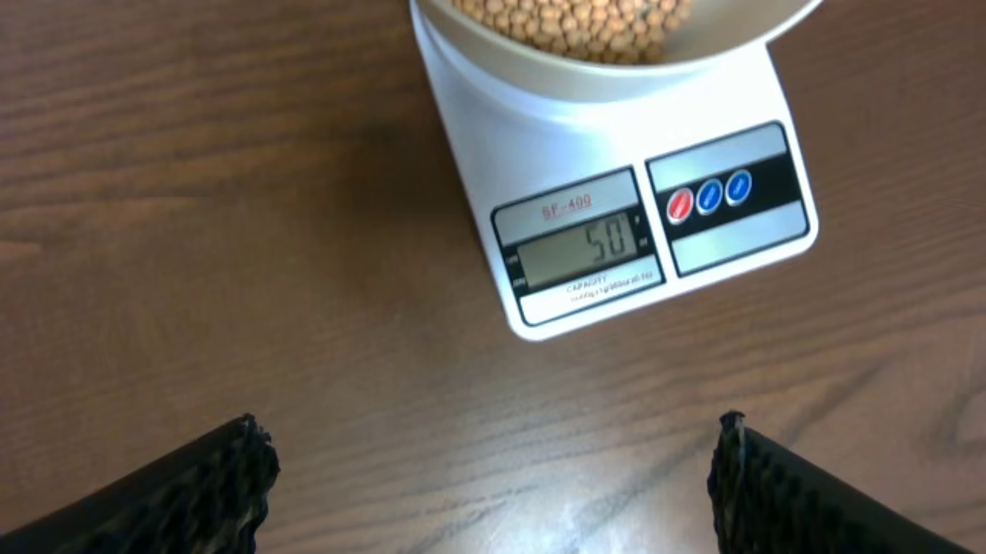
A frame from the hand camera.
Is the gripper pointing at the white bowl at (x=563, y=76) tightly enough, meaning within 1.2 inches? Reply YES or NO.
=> NO
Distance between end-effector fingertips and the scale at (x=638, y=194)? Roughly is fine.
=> approximately 6 inches
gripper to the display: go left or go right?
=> right
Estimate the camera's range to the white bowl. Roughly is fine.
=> approximately 6 inches
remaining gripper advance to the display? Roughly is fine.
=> approximately 5 inches
